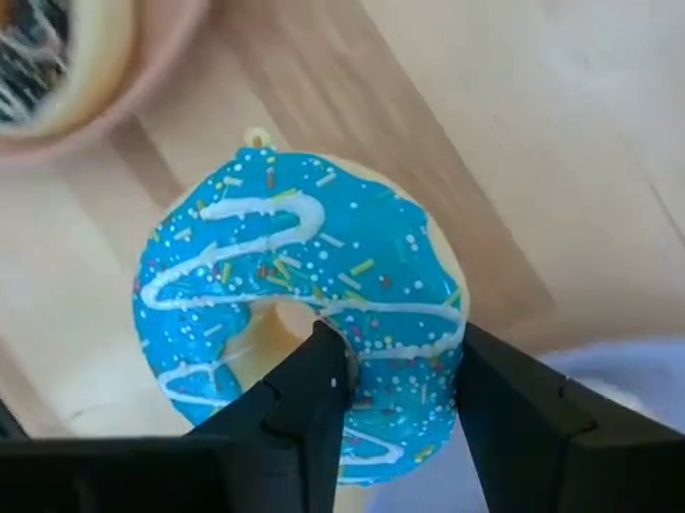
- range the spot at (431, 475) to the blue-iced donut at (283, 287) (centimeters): 10.8
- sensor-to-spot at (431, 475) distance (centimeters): 16.2
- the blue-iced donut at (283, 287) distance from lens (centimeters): 9.3
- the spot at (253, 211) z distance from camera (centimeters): 9.1
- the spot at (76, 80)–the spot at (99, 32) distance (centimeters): 1.6
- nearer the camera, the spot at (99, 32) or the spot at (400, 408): spot at (400, 408)
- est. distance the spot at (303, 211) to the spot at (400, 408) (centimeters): 4.6
